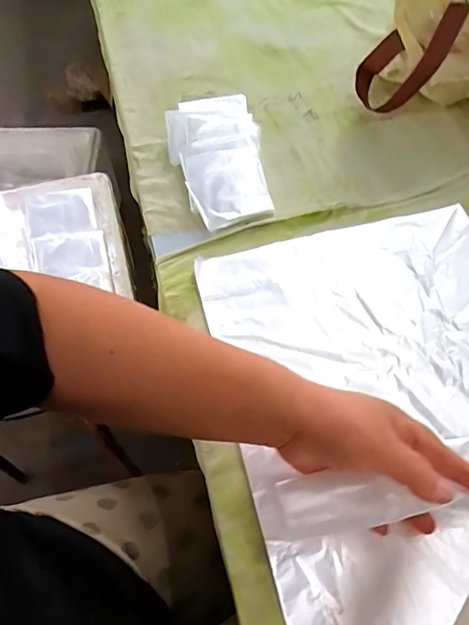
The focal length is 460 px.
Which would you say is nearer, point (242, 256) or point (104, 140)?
point (242, 256)

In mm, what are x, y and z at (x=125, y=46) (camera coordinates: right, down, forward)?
(-170, -408, 772)

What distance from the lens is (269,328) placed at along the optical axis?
1.533 feet

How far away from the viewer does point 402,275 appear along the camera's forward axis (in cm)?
49.4

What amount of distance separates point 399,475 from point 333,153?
1.439 feet

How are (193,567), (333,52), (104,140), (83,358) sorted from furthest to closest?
(104,140)
(333,52)
(193,567)
(83,358)

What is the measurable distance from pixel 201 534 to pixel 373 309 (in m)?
0.30

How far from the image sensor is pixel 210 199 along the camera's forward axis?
54.4cm

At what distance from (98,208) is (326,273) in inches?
12.46

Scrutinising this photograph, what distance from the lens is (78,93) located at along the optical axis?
1.69m

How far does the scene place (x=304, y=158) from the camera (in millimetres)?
603

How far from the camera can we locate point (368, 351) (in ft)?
1.46

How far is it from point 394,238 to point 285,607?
383 mm

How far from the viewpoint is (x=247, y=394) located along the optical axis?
31.2cm

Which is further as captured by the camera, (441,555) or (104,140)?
(104,140)

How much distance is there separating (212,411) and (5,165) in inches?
47.35

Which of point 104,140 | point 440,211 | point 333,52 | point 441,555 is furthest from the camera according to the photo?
point 104,140

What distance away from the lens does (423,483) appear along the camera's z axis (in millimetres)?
300

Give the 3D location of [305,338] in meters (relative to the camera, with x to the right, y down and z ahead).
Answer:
(0.070, 0.027, 0.458)

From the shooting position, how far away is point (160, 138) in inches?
25.12

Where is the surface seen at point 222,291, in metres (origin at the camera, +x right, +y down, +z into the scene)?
(-0.012, -0.019, 0.488)

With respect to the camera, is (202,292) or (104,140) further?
(104,140)

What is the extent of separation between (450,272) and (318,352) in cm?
17.3
